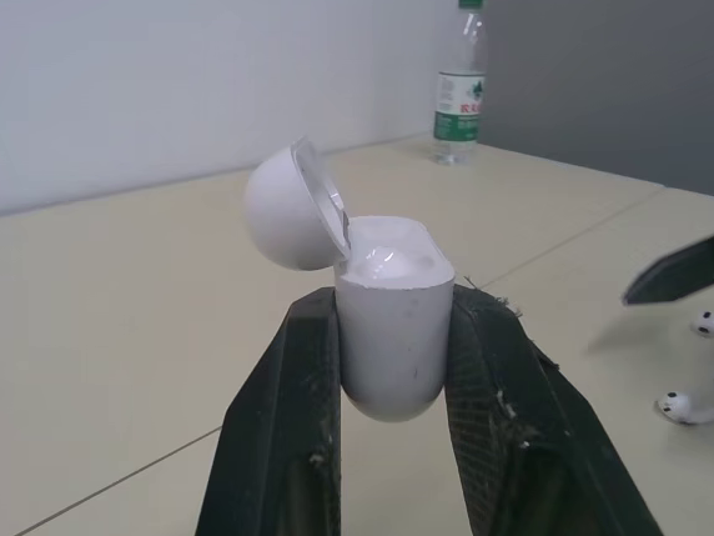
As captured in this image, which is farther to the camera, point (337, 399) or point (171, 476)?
point (171, 476)

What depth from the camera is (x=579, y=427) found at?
0.203ft

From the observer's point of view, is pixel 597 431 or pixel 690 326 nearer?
pixel 597 431

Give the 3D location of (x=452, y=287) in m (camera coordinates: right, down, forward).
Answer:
(0.016, 0.003, 0.083)

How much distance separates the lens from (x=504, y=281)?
15.70 inches

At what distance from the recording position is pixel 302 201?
0.076m

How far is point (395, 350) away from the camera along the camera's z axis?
8.0cm

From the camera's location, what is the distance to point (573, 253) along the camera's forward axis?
1.508 feet

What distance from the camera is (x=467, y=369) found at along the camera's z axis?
0.244 feet

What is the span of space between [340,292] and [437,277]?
1.6 cm

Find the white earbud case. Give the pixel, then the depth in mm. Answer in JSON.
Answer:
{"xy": [387, 324], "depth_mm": 78}

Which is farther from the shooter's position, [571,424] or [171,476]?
[171,476]

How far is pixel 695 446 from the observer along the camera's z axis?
0.792 ft

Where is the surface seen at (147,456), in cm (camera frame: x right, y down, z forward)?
(-9.9, 8.9, 23.0)

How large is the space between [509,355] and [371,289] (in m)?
0.023

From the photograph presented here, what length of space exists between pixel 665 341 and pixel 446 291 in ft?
1.020

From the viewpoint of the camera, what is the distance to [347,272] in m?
0.081

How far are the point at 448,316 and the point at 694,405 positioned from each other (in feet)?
0.851
